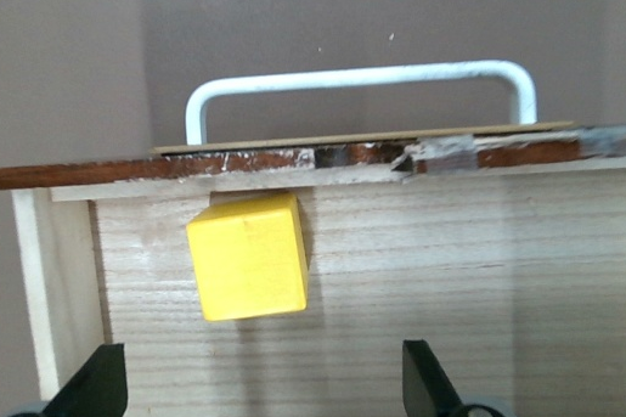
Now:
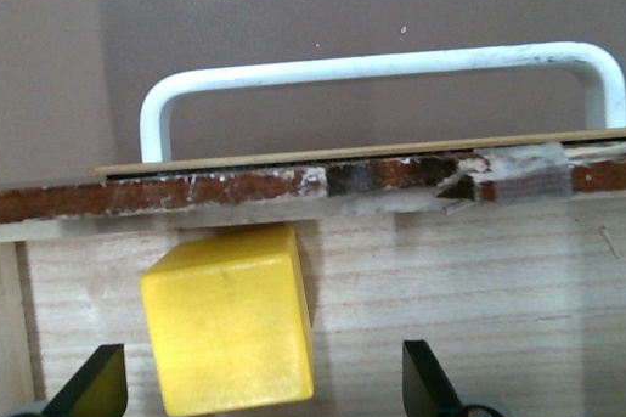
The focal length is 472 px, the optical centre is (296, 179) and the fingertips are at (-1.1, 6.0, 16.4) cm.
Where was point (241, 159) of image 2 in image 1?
[258, 143]
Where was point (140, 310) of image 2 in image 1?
[180, 255]
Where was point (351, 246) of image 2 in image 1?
[339, 209]
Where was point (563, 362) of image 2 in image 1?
[498, 300]
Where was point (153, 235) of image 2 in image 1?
[191, 198]
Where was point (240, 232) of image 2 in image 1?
[256, 195]
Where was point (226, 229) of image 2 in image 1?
[246, 192]
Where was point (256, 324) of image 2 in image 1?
[267, 257]
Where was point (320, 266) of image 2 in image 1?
[315, 224]
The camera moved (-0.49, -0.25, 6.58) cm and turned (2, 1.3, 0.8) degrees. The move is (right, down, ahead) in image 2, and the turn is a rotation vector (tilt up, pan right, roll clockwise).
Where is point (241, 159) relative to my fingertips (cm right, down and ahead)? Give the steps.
Match in image 1: (258, 143)
Lens distortion: small
Without the rotation = (258, 143) rotated by (-2, -1.3, -0.8) degrees = (247, 160)
Disparity in x = 247 − 241 = 6 px, too small to triangulate
Depth by eye ≈ 15.0 cm
Right of the camera = (x − centre x) × depth / focal length = (241 − 296) × 15.0 / 472 = -1.7 cm
Down from the camera = (y − centre y) × depth / focal length = (159 − 179) × 15.0 / 472 = -0.6 cm
Offset = (right, down, depth) − fingertips = (-1.7, -0.6, 15.0) − (-1.1, 6.0, 16.4) = (-0.6, -6.6, -1.4) cm
Would closing now pinch that exact spot? no
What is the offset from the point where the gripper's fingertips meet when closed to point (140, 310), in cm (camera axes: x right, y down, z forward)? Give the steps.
Match in image 1: (180, 255)
Lens distortion: small
Without the rotation = (180, 255) rotated by (-2, -1.3, -0.8) degrees = (169, 274)
Disparity in y = 274 − 310 = -36 px
Pixels from centre = 274 − 179 = 95 px
Depth = (focal length × move down − pixels from centre × move ahead) / disparity = (472 × (-0.25) − 95 × 6.58) / (-36) = (-118 − 625.1) / (-36) = -743.1 / (-36) = 20.6 cm
Right of the camera = (x − centre x) × depth / focal length = (140 − 296) × 20.6 / 472 = -6.8 cm
Down from the camera = (y − centre y) × depth / focal length = (310 − 179) × 20.6 / 472 = 5.7 cm
Offset = (right, down, depth) − fingertips = (-6.8, 5.7, 20.6) − (-1.1, 6.0, 16.4) = (-5.7, -0.3, 4.2) cm
Would closing now pinch that exact spot? no
